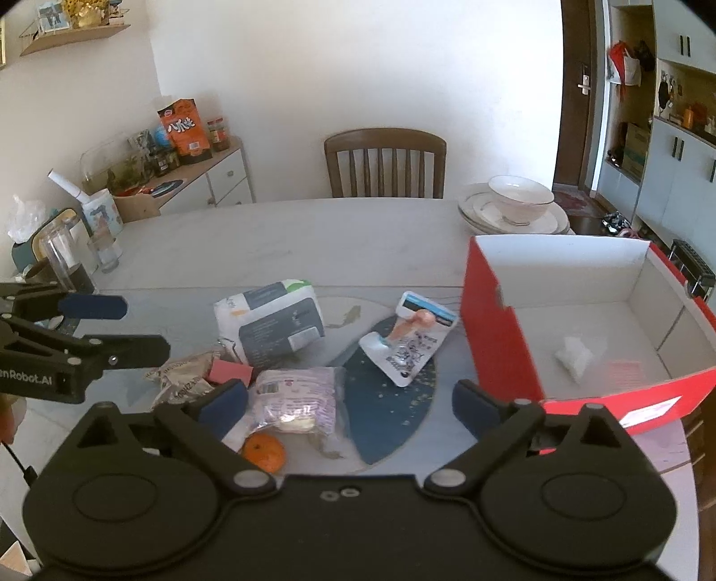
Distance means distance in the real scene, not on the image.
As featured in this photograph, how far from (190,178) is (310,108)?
1.746ft

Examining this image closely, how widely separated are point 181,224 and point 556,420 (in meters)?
0.82

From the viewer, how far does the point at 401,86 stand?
3.333 feet

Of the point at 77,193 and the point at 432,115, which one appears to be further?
the point at 432,115

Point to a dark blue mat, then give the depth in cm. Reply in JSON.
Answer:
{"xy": [389, 402], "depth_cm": 31.9}

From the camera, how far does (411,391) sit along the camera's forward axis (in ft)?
1.07

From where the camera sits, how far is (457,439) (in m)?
0.28

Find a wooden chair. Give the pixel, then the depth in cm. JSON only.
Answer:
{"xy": [385, 163], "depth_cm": 120.3}

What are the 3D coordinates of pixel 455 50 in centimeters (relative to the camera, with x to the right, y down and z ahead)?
(36.9, -90.8, 88.5)

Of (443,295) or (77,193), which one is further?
(77,193)

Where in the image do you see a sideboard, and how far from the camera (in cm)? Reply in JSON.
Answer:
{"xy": [197, 174], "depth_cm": 96.6}

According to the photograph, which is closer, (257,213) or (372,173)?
(257,213)

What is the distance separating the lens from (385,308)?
42.3cm

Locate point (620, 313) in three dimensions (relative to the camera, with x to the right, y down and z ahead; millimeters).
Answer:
(382, 12, 361)

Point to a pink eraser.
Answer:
[231, 371]

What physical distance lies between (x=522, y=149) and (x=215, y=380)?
132.2 cm

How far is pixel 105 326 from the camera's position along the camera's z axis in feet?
1.50

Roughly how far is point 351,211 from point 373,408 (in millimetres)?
436

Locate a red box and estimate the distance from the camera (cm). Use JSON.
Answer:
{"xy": [501, 340], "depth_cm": 25.9}

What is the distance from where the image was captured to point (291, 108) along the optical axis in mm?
1121

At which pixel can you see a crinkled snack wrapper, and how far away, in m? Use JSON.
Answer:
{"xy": [181, 378], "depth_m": 0.308}

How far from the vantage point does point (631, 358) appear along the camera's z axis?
0.996 feet

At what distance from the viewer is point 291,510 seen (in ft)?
0.16
